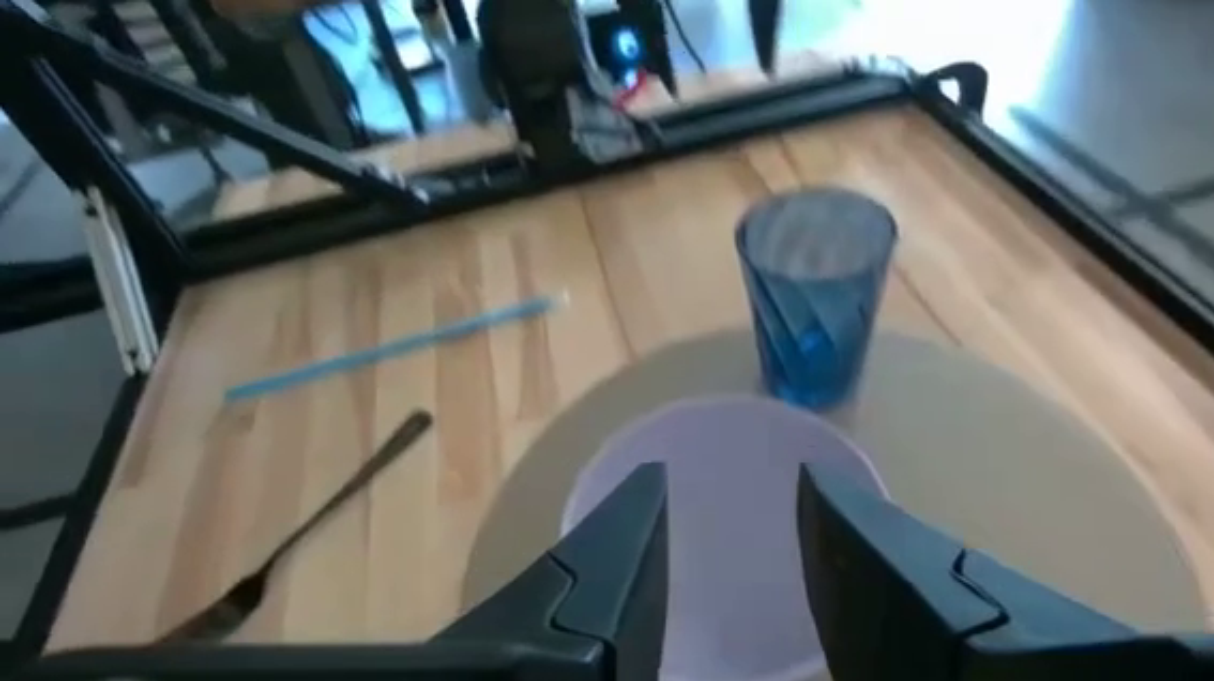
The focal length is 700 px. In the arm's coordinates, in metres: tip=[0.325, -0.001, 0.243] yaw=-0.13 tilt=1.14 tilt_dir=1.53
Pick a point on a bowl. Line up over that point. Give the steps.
Bowl: at (739, 440)
Going straight down, the gripper lands: below the picture
Error right in the picture ≈ -0.017 m
Error up in the picture ≈ 0.174 m
Picture right, in the arm's axes = (cos(yaw), sin(yaw)) = (cos(-0.13), sin(-0.13)) = (0.992, -0.130)
Picture up, in the arm's axes = (-sin(yaw), cos(yaw)) = (0.130, 0.992)
Move = error right × picture right + error up × picture up = -0.017 × (0.992, -0.130) + 0.174 × (0.130, 0.992) = (0.006, 0.175) m
New position = tip + move = (0.325, -0.001) + (0.006, 0.175) = (0.331, 0.174) m
Distance to move = √(0.006² + 0.175²) = 0.175 m
Already lined up (within 0.02 m)? 0.175 ≥ 0.02, so no
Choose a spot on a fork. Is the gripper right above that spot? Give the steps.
Fork: at (392, 446)
Going straight down, the gripper lands: below the picture
Error right in the picture ≈ -0.253 m
Error up in the picture ≈ 0.229 m
Picture right, in the arm's axes = (cos(yaw), sin(yaw)) = (cos(-0.13), sin(-0.13)) = (0.992, -0.130)
Picture up, in the arm's axes = (-sin(yaw), cos(yaw)) = (0.130, 0.992)
Move = error right × picture right + error up × picture up = -0.253 × (0.992, -0.130) + 0.229 × (0.130, 0.992) = (-0.221, 0.260) m
New position = tip + move = (0.325, -0.001) + (-0.221, 0.260) = (0.104, 0.259) m
Distance to move = √((-0.221)² + 0.260²) = 0.341 m
Lined up (within 0.02 m)? 0.341 ≥ 0.02, so no
